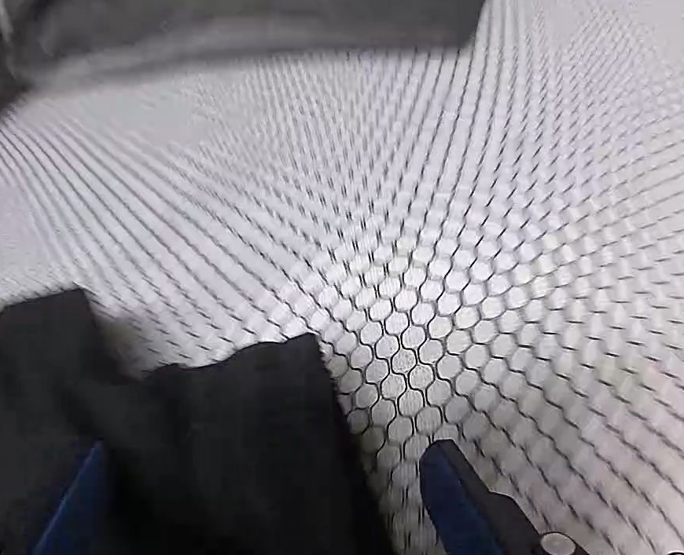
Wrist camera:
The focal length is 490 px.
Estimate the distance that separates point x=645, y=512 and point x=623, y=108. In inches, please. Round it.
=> around 7 inches
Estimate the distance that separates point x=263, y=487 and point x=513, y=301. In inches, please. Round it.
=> around 4 inches
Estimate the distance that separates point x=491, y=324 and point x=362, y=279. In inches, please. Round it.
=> around 2 inches
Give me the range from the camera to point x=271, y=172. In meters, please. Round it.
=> around 0.26 meters
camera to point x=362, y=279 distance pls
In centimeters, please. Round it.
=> around 21 centimeters
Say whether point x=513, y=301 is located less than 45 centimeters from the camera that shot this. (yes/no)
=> yes
